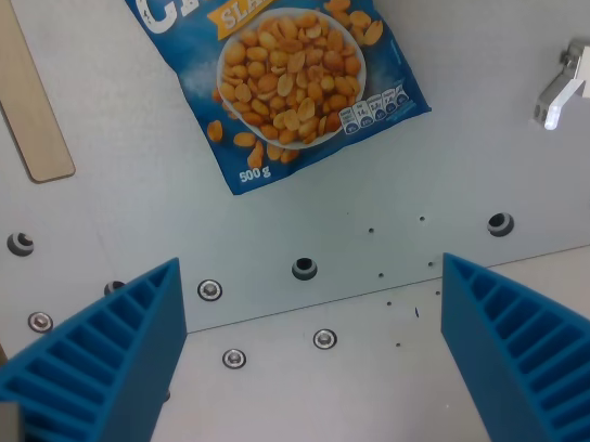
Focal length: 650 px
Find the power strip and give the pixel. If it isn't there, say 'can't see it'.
can't see it
Tell me how far into the scene the spot at pixel (x=331, y=250) sits, measured from the camera. Give it in cm. No need to be exact.
38 centimetres.
Give the pixel coordinates of a small white bracket. If it isn't there, say 'can't see it'.
(x=574, y=82)
What depth would a depth sensor at the camera report for the pale wooden strip (cm)? No need to be exact. If it isn't there, say 'can't see it'.
34 centimetres.
